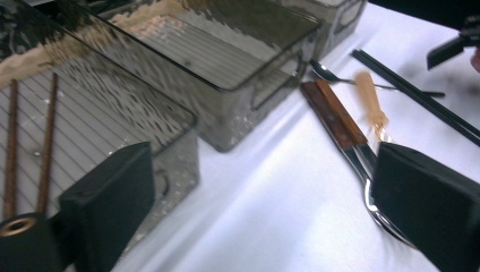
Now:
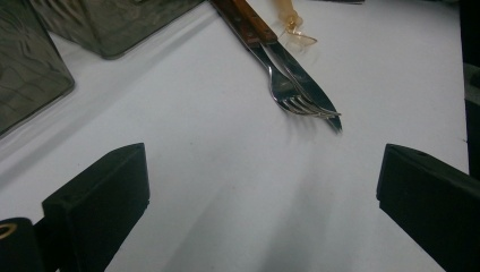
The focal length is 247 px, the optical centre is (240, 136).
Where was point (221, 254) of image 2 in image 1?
out of view
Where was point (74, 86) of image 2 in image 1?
[199, 180]
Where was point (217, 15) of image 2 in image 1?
[308, 106]
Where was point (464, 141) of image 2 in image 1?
out of view
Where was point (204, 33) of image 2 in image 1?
[299, 127]
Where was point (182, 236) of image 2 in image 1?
out of view
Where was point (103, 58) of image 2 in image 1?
[217, 150]
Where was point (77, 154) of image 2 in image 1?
[210, 255]
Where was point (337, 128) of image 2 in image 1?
hidden
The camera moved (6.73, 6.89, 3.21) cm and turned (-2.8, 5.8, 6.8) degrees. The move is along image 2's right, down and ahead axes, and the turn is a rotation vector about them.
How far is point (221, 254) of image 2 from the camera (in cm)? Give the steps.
In image 1: out of view, so can't triangulate
Depth ≈ 12.0 cm
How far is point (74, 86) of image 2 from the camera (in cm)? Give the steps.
In image 1: (199, 180)
Lens distortion: small
Without the rotation = (199, 180) rotated by (2.8, -5.8, -6.8) degrees = (178, 175)
Parallax in x = 178 - 74 = 104 px
Pixels from centre = 178 - 240 = -62 px
Depth = (focal length · move right - pixels from centre · move ahead) / parallax = (247 · 6.73 - (-62) · 3.21) / 104 = (1662.31 - (-199.02)) / 104 = 1861.33 / 104 = 17.9 cm
